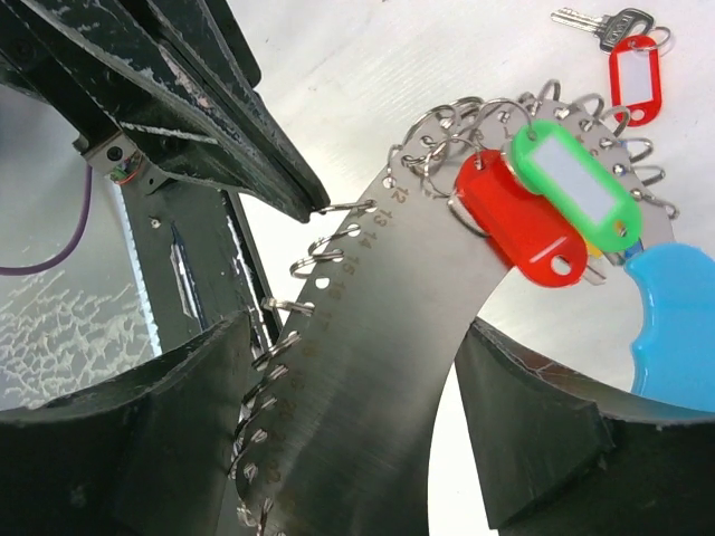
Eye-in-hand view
Input: In OpenGL-style texture coordinates with v = 0 at the bottom of the image, which has the smaller v, the red tag at <634, 67> or the blue segment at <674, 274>?
Output: the blue segment
Input: Which way, left or right, would the green tag at <552, 164> travel in the picture if someone kicked it straight at the blue segment?
Output: right
Input: Pushed sideways the long way to the frame's border, which border does the blue segment hit, left or right?
Output: left
Input: Hit the green tag at <552, 164> sideways toward the nearest side edge of the frame. Which way is that, left or right?
Output: right
Input: If the arm drove the camera straight at either of the red tag at <634, 67> or the green tag at <552, 164> at the same speed, which would leave less time to stop before impact?
Output: the green tag
Input: Hit the red tag at <634, 67> from its right side, as seen in the image: would it move toward the picture's middle?
Output: yes
